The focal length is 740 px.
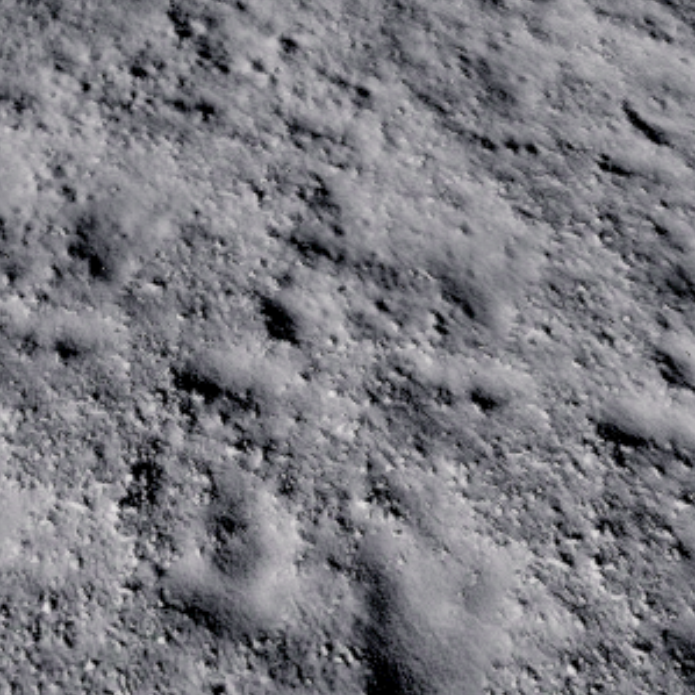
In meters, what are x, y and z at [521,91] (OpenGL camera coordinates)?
(2.55, 3.69, -10.44)

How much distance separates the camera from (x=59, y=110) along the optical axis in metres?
10.6

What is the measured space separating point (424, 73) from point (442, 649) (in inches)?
320

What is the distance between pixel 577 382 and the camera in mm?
7231

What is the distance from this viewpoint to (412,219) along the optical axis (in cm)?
890

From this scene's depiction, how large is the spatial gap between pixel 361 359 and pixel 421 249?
1699 millimetres

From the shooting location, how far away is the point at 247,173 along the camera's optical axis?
9.61 meters

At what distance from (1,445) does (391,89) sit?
262 inches

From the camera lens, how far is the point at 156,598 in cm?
632

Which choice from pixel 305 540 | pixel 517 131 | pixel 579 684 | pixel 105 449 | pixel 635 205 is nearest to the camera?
pixel 579 684

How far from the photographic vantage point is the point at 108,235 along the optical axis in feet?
29.7

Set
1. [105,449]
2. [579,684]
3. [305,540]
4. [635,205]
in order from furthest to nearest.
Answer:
[635,205], [105,449], [305,540], [579,684]

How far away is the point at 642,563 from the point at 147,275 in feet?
19.3

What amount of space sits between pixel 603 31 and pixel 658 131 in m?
2.68

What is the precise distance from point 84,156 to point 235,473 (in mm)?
5066

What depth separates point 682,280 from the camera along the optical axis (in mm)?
7976

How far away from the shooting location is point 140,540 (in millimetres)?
6657

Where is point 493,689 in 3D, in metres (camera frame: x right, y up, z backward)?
(1.14, -2.61, -5.55)

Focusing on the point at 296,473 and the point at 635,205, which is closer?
the point at 296,473

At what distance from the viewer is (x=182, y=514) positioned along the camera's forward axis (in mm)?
6766

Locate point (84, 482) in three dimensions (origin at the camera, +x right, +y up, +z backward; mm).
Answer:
(-2191, -1175, -7064)

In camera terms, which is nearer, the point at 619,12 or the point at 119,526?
the point at 119,526

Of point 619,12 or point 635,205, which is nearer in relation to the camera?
point 635,205
